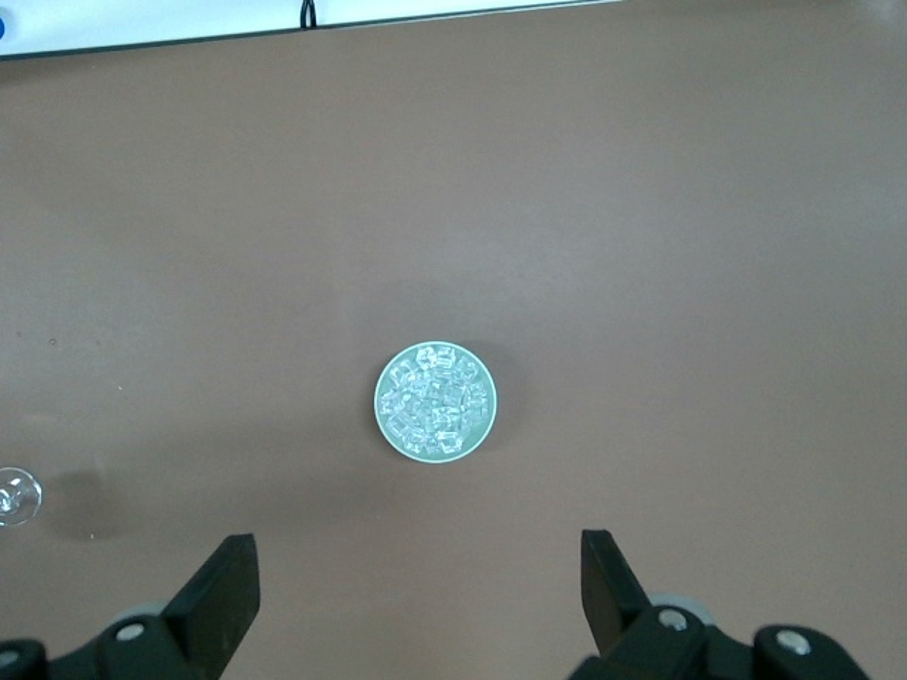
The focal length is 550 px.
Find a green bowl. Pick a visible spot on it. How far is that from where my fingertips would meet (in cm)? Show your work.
Where the fingertips would meet: at (420, 541), depth ≈ 16.4 cm
Green bowl: at (435, 395), depth ≈ 62.1 cm
Ahead = object depth - fingertip depth = 62.1 - 16.4 = 45.7 cm
Right of the fingertips ≈ -1.3 cm
Down from the fingertips ≈ 0.1 cm
Total distance = √(ahead² + right² + down²) = √(45.7² + (-1.3)² + 0.1²) = 45.7 cm
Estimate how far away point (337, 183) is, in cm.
64.2
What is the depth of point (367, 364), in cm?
64.9
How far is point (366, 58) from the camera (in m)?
0.639
